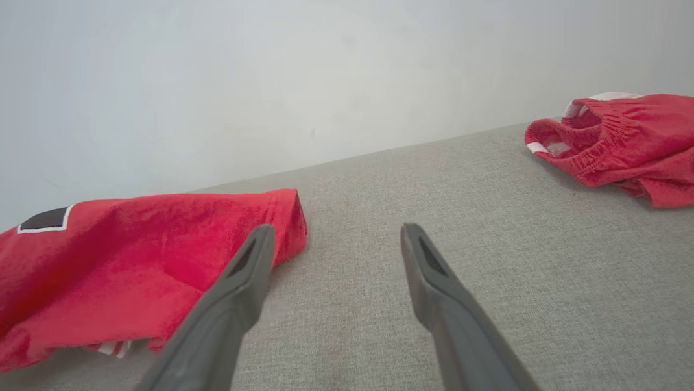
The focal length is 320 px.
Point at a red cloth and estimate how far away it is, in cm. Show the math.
Location: (96, 279)
Opposite edges: (105, 200), (125, 340)
Span in pixels = √((125 - 105)² + (340 - 200)²) = 141 px
True span ≈ 8.8 cm
Distance = focal length × true span / span in pixels = 320 × 8.8 / 141 = 20.0 cm
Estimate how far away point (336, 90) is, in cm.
53.0
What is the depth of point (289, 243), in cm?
24.2
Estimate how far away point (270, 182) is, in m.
0.413
